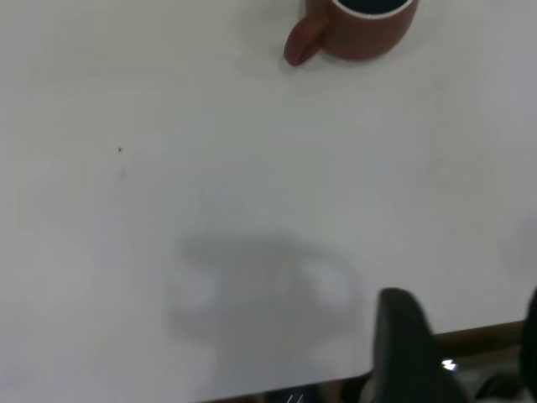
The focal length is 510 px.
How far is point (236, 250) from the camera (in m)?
0.456
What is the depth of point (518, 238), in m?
0.450
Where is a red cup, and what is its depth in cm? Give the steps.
Location: (356, 29)
Edge pixels: (290, 33), (405, 33)
Apparent size = 405 - 290 = 115 px
Real size ~ 9.8 cm
Distance from the camera = focal length * real size / apparent size = 510 * 9.8 / 115 = 43.5 cm
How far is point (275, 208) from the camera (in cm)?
45.8
